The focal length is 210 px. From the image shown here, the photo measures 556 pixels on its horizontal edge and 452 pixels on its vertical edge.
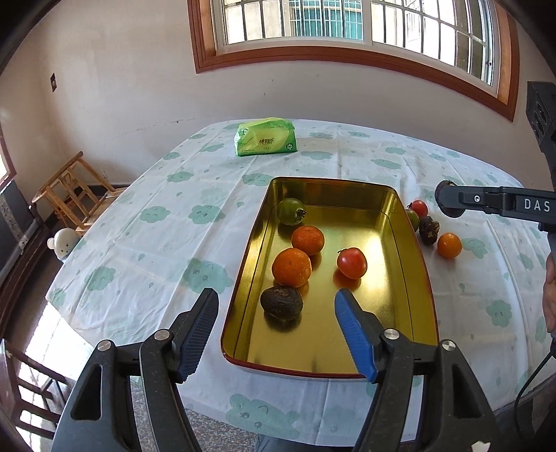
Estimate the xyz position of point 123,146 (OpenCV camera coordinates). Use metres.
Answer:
(-1.118, -0.653, 1.165)

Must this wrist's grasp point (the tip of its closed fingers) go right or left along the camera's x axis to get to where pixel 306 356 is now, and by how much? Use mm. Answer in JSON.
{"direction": "right", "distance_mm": 27}

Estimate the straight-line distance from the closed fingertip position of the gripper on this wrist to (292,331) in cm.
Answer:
8.4

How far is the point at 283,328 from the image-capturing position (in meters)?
0.193

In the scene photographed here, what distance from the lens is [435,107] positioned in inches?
22.77

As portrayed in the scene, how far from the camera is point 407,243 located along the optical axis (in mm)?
215

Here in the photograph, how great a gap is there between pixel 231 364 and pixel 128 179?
1.776 m

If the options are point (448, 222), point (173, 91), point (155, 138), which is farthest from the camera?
point (155, 138)

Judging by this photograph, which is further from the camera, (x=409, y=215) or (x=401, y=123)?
(x=401, y=123)

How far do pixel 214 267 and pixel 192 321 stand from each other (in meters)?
0.177

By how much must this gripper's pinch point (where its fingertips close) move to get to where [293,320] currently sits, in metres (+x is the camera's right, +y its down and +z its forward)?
(0.016, 0.047, 0.068)

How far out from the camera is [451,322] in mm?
169

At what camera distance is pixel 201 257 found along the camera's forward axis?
25.9 centimetres

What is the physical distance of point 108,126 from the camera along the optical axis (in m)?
1.050

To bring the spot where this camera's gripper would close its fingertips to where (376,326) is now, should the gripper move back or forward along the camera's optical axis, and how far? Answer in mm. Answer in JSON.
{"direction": "back", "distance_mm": 53}

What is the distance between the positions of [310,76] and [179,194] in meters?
0.717

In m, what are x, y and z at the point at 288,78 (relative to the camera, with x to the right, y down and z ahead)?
(0.048, -0.648, 0.701)

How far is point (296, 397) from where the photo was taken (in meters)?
0.146

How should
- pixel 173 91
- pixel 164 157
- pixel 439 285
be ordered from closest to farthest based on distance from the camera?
pixel 439 285 → pixel 164 157 → pixel 173 91

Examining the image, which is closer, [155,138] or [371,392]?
[371,392]

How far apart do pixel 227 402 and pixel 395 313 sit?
0.187 m

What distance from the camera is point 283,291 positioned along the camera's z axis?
19.5 cm

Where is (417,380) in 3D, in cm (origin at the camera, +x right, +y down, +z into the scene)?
(13.4, 13.7, 13.7)

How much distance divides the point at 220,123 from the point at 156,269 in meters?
0.614

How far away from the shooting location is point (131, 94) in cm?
85.8

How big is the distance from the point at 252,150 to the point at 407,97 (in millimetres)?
705

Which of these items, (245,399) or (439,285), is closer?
(245,399)
